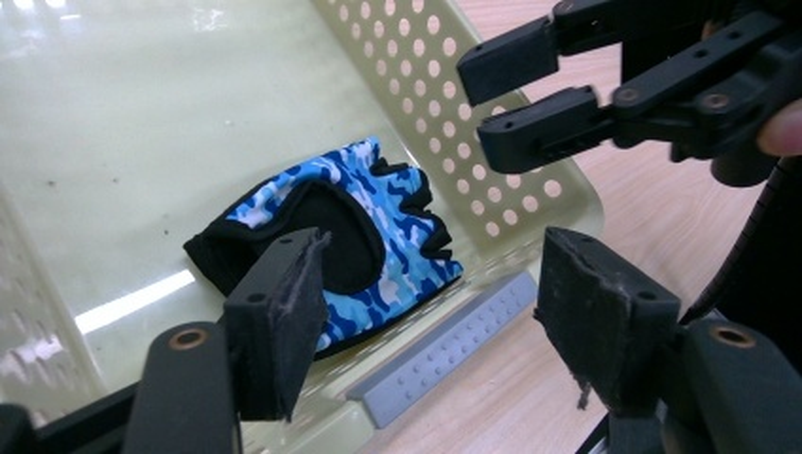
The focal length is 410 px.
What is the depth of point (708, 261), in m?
0.360
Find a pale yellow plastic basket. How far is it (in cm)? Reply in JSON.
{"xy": [171, 97], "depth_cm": 20.8}
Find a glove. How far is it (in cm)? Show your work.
Pixel: (347, 193)
Endpoints: (282, 175), (377, 329)
Size in pixels = sqrt((377 - 282)^2 + (329 - 175)^2) = 181 px
Real size ≈ 7.8 cm
Depth = focal length * real size / size in pixels = 410 * 7.8 / 181 = 17.7 cm
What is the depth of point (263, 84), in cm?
23.6
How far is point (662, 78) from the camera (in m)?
0.123
